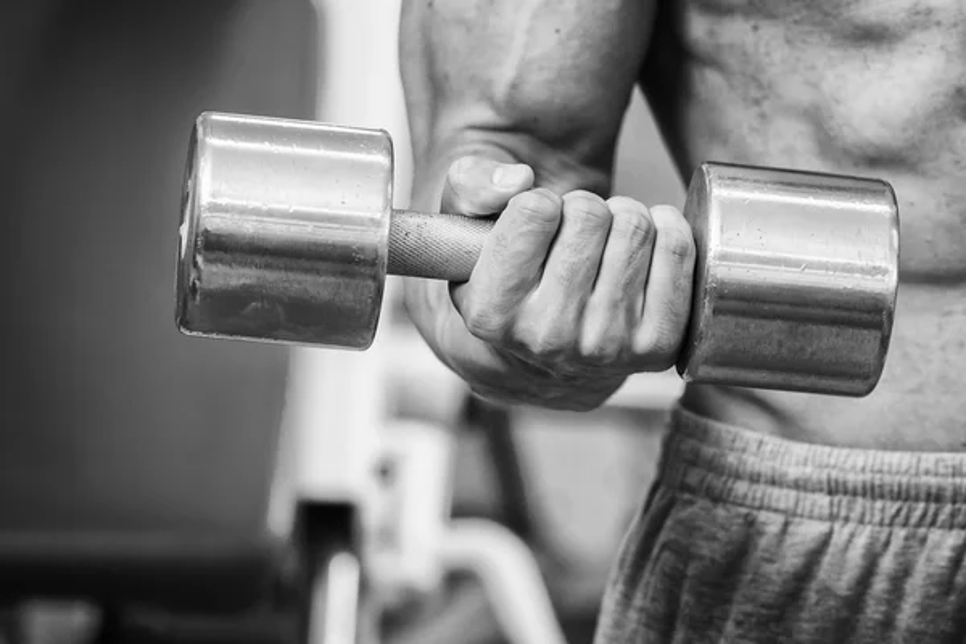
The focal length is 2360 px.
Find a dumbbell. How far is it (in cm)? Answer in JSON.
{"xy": [345, 239], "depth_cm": 90.5}
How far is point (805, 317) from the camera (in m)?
0.921
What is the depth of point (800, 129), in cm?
107.1
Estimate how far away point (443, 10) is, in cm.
109.5
